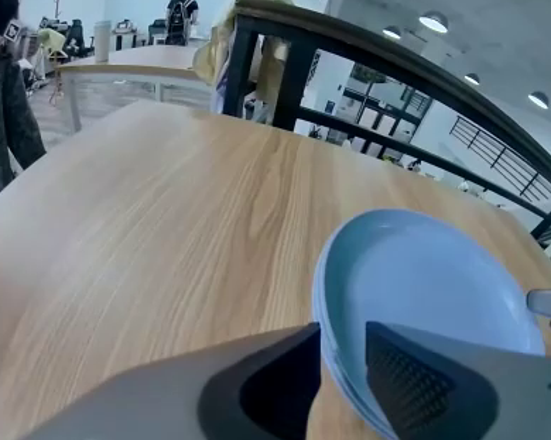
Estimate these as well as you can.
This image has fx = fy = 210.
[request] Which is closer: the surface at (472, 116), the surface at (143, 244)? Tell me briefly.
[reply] The surface at (143, 244).
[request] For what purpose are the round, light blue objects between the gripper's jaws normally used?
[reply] They are normally used for serving and holding food.
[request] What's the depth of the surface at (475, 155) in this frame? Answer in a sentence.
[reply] It's roughly 411.5 centimetres from the lens.
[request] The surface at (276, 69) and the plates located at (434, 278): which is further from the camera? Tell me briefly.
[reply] The surface at (276, 69), I'd say.
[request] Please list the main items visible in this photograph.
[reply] Gripper jaws, blue plates, wooden tables, black-framed chair, ceiling lights
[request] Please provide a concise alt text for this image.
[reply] Robot gripper at stacked blue plates on a wooden table
